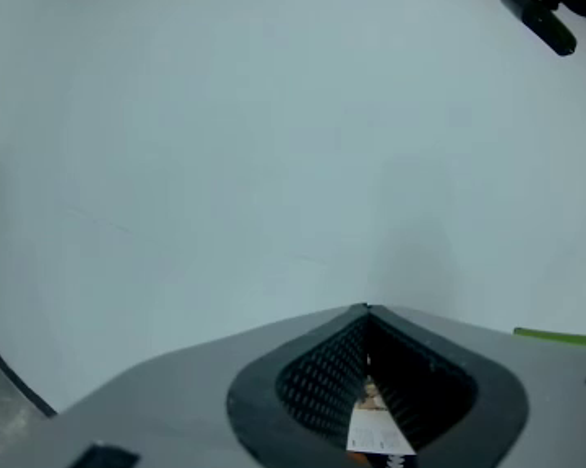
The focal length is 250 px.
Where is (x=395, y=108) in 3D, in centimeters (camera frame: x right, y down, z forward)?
(28.5, -36.3, 60.4)

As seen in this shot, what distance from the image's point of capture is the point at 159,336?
68.3 centimetres

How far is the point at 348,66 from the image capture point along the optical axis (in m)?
0.624

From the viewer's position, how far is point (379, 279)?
60.5cm

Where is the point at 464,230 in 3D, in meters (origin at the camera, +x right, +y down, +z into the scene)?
(0.463, 0.008, 0.572)

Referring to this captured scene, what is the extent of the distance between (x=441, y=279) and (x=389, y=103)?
529 millimetres

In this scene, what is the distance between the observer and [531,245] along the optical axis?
0.538 meters

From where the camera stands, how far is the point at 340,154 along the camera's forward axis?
62.3 centimetres

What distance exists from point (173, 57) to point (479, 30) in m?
1.149

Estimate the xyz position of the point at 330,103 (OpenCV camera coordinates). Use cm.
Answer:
(9.2, -36.8, 62.9)

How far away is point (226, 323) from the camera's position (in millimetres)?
657

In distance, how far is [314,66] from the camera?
638 mm

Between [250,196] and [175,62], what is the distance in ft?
1.767

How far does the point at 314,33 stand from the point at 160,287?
887mm

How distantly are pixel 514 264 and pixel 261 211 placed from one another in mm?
748

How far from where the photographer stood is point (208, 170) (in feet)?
2.195

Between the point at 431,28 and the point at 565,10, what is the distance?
1.165 m

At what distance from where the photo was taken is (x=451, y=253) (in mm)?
577
